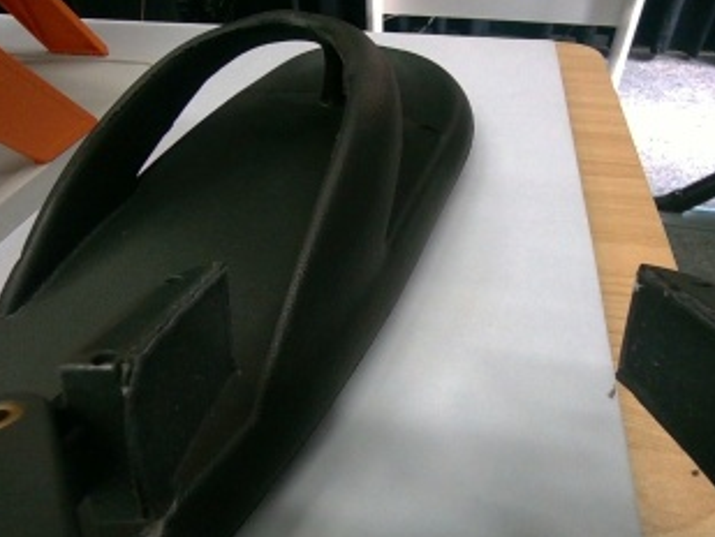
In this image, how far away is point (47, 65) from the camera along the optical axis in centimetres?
30.2

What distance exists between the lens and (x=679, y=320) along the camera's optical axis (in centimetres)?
7.9

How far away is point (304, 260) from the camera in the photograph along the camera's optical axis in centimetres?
12.5

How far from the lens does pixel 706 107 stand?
1.497m

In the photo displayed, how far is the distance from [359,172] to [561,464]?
0.094m

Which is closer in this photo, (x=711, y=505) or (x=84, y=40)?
(x=711, y=505)

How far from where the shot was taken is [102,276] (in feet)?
0.490

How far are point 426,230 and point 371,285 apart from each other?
0.133 ft

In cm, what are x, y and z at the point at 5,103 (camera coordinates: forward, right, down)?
(19.8, -13.5, -6.4)

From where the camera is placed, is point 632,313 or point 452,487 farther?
point 452,487

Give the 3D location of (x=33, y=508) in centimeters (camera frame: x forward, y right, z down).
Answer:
(4.7, -3.0, 2.2)

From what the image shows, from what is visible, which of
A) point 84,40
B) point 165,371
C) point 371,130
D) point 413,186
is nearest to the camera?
point 165,371

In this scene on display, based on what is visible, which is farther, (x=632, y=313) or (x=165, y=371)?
(x=632, y=313)

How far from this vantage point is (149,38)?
0.355 meters

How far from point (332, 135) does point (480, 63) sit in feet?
0.505

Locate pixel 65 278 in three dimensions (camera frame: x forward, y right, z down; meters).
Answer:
(0.147, -0.084, 0.003)

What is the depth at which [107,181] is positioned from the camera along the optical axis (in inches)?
6.45

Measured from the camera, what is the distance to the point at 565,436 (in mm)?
132

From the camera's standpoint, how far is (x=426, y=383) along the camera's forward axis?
146mm

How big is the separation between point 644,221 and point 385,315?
149 mm

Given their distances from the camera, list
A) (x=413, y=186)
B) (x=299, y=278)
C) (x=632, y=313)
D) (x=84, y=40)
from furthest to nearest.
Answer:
(x=84, y=40) → (x=413, y=186) → (x=299, y=278) → (x=632, y=313)

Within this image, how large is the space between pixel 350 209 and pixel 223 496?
0.247 ft

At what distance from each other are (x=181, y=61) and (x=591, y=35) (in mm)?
1904
